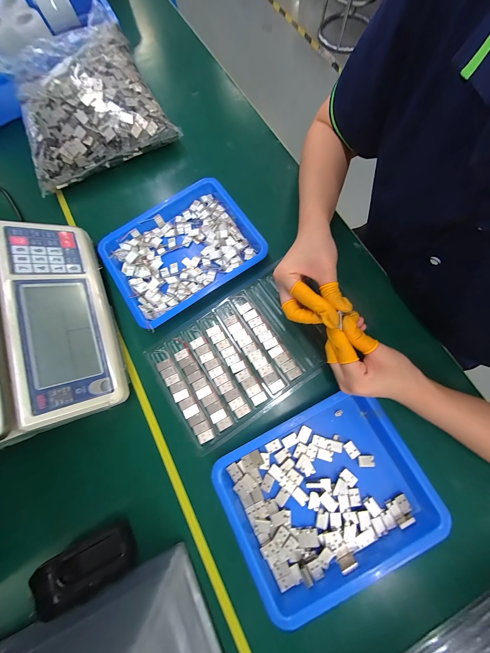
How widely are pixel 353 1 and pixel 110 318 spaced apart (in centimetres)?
266.9

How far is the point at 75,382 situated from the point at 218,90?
1.883 ft

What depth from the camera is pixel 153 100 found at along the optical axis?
0.362m

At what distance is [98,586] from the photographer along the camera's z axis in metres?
0.235

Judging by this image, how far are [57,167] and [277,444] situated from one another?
543 mm

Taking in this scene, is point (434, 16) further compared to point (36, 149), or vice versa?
point (36, 149)

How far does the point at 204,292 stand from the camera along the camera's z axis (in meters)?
0.306

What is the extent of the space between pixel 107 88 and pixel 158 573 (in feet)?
2.111

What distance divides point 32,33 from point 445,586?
1106 mm

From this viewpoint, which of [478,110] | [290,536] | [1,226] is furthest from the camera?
[1,226]

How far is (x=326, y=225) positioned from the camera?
0.816 feet

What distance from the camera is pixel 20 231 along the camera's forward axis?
28.4cm

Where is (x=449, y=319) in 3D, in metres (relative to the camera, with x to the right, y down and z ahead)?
(0.233, -0.008, 0.244)

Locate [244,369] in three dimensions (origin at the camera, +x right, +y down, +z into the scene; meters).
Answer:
(-0.001, 0.059, 0.294)

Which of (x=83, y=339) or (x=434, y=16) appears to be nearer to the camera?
(x=434, y=16)

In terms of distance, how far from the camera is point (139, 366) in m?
0.304

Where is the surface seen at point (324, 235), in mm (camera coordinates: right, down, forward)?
(90, -103, 243)

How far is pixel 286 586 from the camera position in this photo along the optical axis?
0.237 meters

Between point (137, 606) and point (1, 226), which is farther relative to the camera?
point (1, 226)

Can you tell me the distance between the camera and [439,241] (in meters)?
0.207

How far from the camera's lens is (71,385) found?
0.251 m

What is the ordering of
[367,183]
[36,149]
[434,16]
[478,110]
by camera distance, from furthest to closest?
[367,183] > [36,149] > [434,16] > [478,110]

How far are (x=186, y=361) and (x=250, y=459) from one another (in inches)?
5.94
